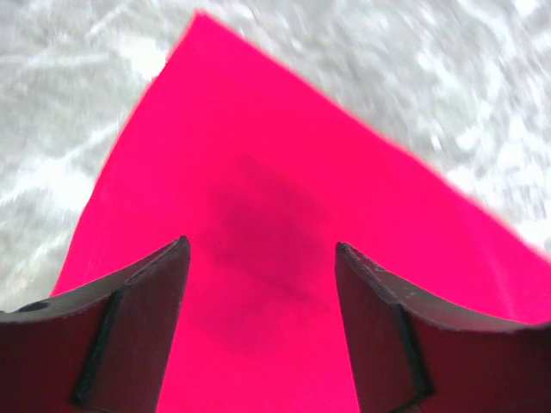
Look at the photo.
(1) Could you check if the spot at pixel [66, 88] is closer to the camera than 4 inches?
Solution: Nope.
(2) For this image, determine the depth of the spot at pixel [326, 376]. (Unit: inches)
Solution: 10.9
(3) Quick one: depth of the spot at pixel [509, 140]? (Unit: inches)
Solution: 10.5
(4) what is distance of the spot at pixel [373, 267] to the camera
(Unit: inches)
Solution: 4.4
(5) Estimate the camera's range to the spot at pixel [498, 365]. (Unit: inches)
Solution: 1.8
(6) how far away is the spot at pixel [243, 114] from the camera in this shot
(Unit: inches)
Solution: 8.6
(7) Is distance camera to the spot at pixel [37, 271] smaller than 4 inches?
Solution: Nope.
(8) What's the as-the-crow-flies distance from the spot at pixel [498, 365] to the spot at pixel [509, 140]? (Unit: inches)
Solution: 11.1
